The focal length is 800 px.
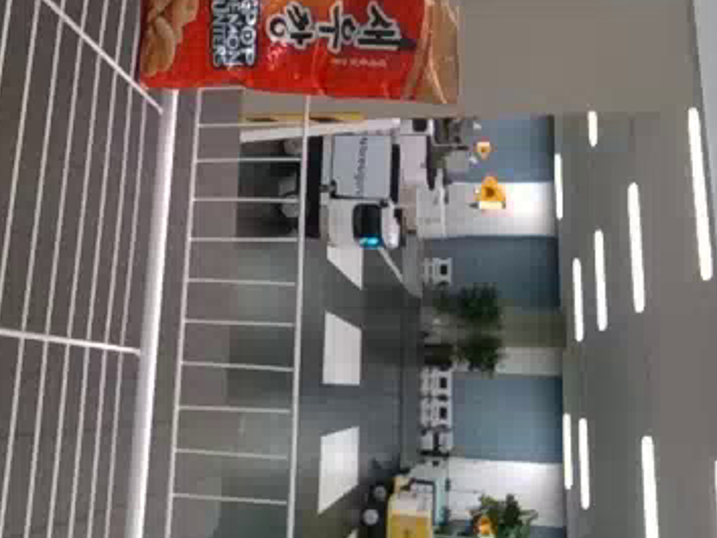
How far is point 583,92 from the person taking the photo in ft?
6.806

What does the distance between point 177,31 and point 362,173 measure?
12.997 ft

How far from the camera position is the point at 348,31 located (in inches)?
18.94

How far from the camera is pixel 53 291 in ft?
1.335

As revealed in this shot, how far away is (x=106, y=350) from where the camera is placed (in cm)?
46.6

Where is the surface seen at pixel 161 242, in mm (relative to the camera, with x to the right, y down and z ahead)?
(-130, -17, 521)

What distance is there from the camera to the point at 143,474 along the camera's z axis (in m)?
0.505

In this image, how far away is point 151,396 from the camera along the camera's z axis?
1.698ft

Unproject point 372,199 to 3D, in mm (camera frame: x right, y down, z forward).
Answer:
(70, -383, 4393)

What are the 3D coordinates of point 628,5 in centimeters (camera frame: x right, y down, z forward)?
(54.8, -54.0, 163.5)

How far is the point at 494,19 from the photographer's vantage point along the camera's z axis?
1687 millimetres

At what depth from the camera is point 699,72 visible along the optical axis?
0.496m

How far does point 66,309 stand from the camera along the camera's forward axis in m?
0.422
